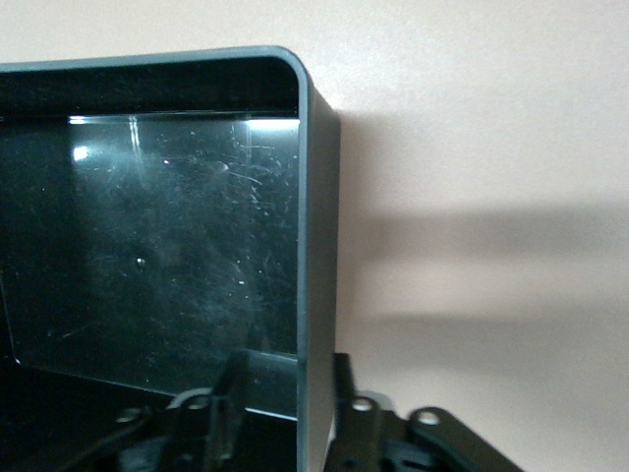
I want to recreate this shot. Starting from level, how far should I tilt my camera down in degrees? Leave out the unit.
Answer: 71
